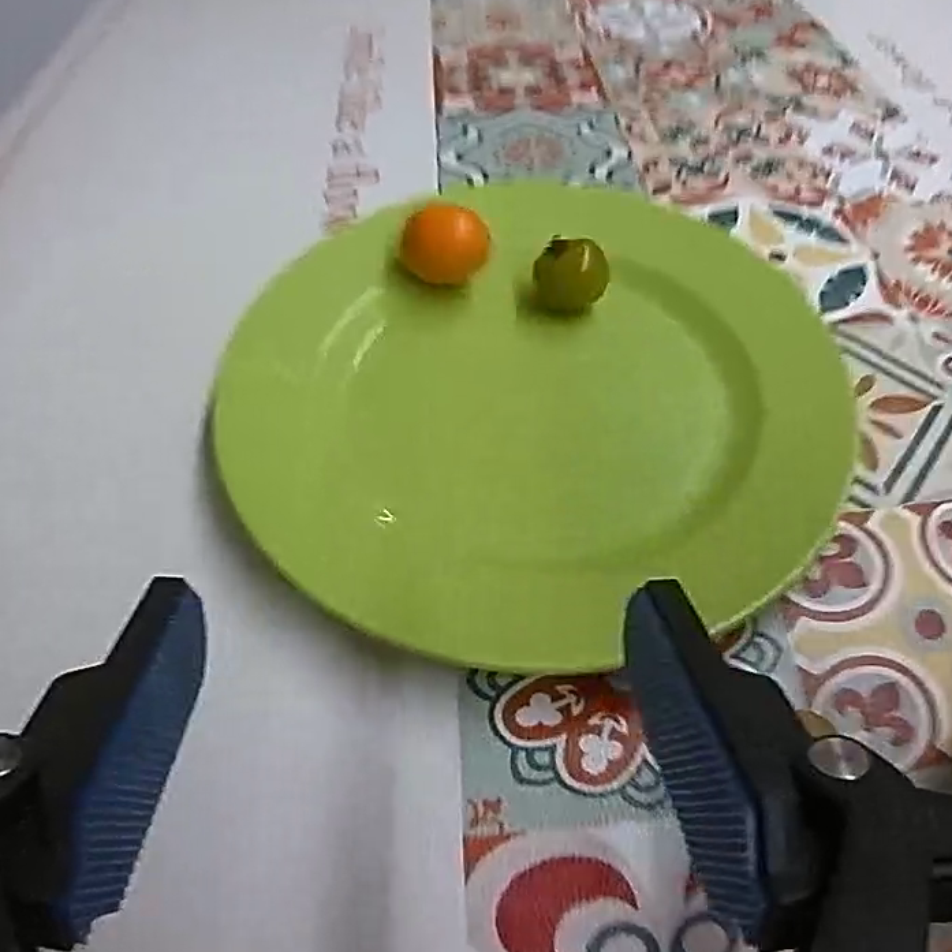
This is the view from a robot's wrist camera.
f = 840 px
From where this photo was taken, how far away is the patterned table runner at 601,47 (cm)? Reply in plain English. Estimated at 50.3cm.
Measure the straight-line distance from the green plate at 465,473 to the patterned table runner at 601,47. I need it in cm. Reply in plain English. About 35.4cm, straight-line.
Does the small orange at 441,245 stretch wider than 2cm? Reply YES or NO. YES
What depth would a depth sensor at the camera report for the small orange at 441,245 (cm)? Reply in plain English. It's 32.1cm away.
